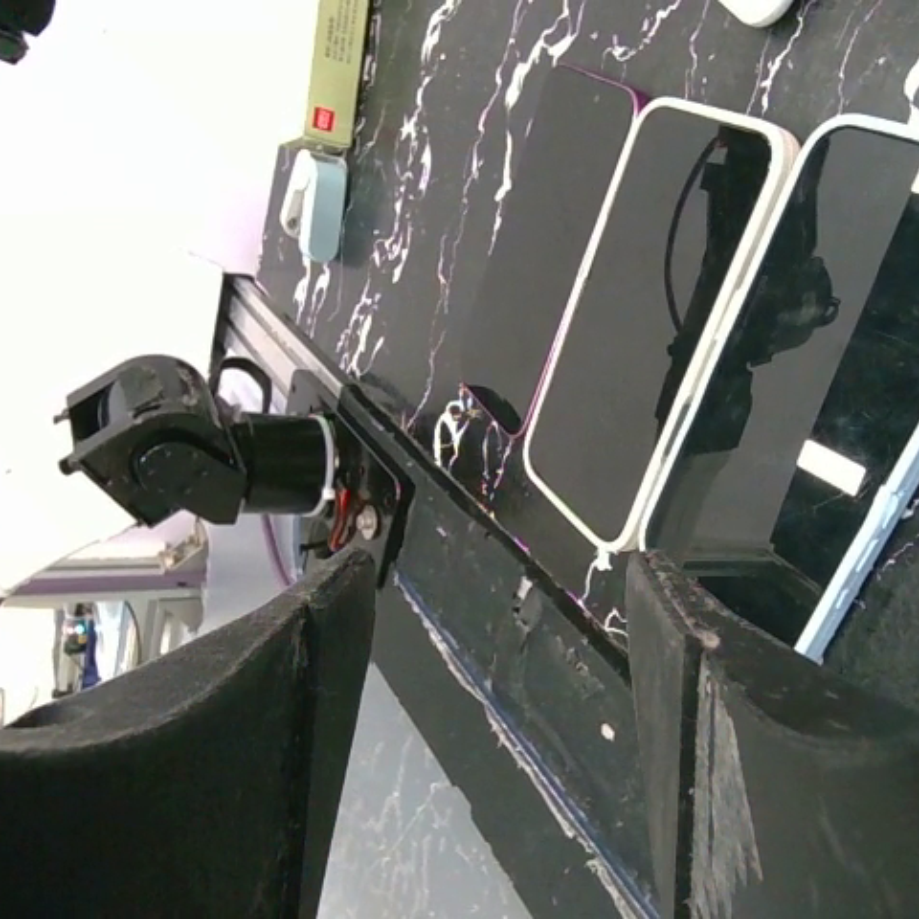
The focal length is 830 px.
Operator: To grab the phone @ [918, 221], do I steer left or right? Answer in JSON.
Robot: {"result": "right"}
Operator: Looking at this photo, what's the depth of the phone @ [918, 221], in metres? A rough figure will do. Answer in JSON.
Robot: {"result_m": 0.21}
